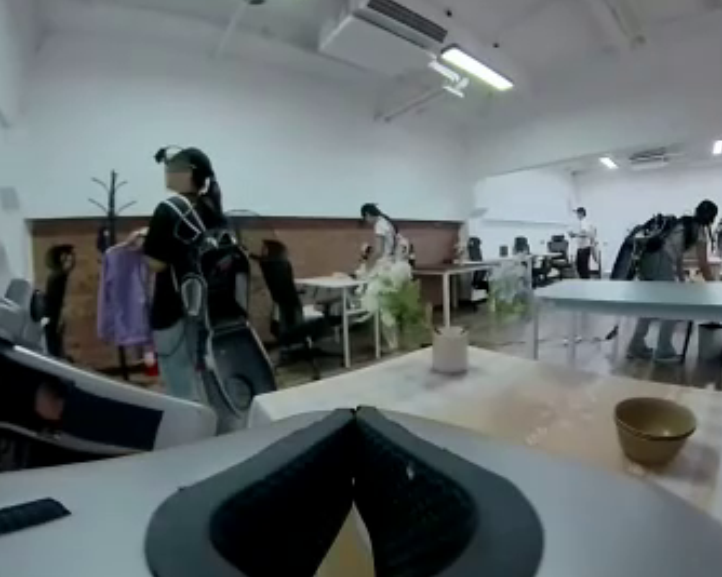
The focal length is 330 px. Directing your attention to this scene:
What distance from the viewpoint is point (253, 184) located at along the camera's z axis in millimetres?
2955

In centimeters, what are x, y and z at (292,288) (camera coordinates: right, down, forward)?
(-51.8, 0.4, 246.7)

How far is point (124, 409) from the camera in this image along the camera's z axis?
11.3cm

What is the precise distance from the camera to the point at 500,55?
10.151 feet

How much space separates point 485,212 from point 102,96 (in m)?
5.052

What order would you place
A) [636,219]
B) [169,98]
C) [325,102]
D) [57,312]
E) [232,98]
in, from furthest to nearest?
[636,219], [325,102], [232,98], [169,98], [57,312]

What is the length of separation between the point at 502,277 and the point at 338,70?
350.1 cm

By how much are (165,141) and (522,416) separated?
314.0cm

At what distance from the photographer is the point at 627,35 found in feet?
7.607

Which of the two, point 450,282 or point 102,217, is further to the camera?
point 450,282

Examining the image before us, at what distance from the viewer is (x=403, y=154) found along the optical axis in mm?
4000

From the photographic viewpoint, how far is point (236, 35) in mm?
2370

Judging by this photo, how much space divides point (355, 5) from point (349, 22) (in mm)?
147

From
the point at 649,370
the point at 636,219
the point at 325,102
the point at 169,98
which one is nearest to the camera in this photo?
the point at 649,370

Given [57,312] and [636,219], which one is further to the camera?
[636,219]

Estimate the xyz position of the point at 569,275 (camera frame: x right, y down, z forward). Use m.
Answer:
(3.510, -0.160, 4.997)

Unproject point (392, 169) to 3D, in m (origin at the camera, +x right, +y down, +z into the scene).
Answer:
(0.401, -1.491, 3.924)

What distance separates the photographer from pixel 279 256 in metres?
2.402

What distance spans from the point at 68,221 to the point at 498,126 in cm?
514.2

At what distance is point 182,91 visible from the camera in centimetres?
243.5

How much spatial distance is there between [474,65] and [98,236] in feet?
12.055

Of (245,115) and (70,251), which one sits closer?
(70,251)

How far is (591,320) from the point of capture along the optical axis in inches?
133.14
